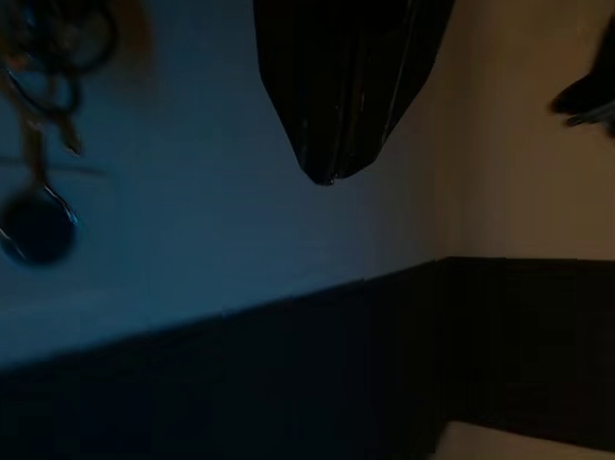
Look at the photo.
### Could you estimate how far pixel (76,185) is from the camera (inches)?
around 5.4 in

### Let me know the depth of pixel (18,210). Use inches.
around 4.8 in

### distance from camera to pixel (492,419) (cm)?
around 83.9 cm

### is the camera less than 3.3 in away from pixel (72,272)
no

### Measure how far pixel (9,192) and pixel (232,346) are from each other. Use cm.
around 12.3 cm

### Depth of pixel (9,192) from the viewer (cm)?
around 12.0 cm

